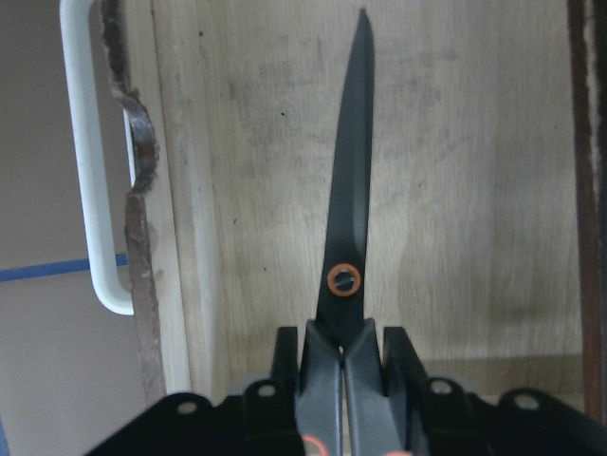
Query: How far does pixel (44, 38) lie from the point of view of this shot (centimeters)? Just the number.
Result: 33.8
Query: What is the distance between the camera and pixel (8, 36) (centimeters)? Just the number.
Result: 33.7
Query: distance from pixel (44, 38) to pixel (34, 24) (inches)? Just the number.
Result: 0.5
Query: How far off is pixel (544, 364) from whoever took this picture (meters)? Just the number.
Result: 0.251
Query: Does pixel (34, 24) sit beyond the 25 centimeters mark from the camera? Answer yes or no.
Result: yes
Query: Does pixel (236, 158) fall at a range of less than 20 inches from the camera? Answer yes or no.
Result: yes
